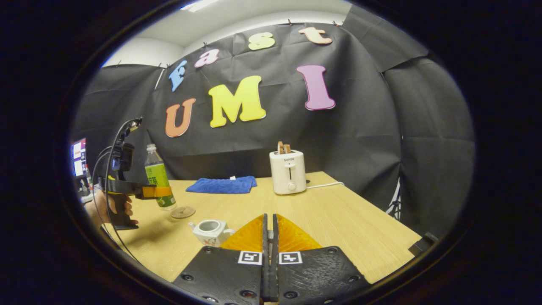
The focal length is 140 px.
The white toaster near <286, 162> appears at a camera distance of 49.0 centimetres.
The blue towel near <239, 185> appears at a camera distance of 64.9 centimetres.
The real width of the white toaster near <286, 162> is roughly 12.4 centimetres.
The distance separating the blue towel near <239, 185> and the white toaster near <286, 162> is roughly 28.5 centimetres.
